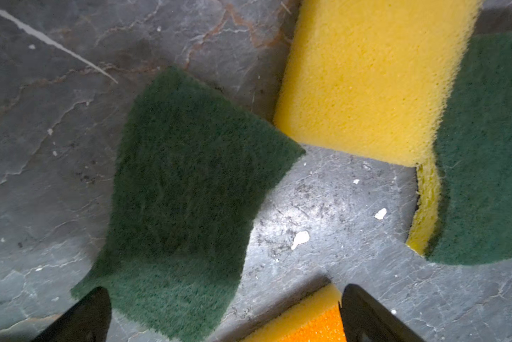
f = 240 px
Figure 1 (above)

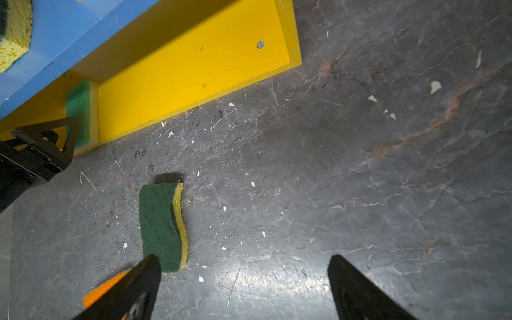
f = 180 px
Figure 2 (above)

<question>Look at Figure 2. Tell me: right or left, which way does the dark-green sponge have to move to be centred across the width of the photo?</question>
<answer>Right</answer>
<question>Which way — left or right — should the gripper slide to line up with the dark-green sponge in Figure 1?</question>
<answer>Right</answer>
